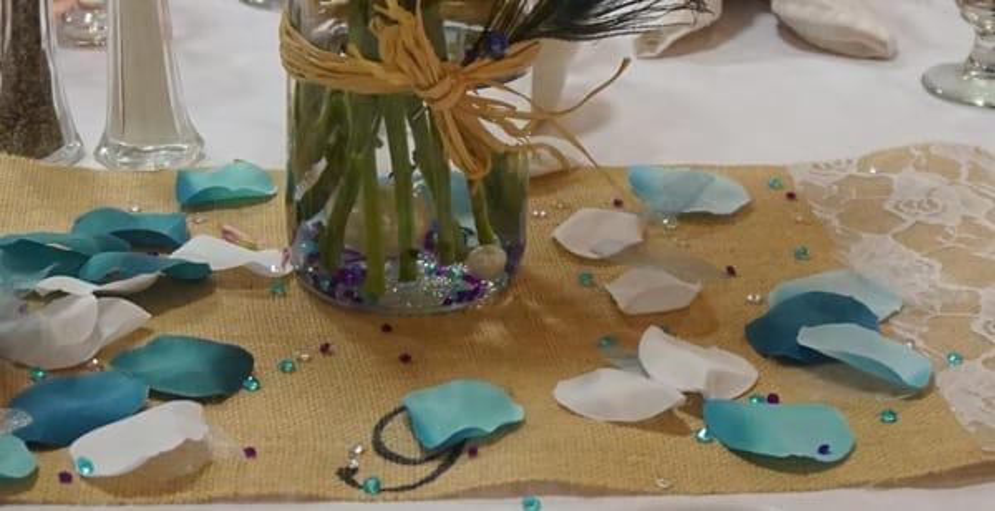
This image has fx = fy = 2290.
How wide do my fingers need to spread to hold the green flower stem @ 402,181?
7 mm.
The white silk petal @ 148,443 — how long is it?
49 mm.
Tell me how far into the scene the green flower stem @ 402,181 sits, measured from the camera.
894 mm.
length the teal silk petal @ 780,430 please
54 mm.
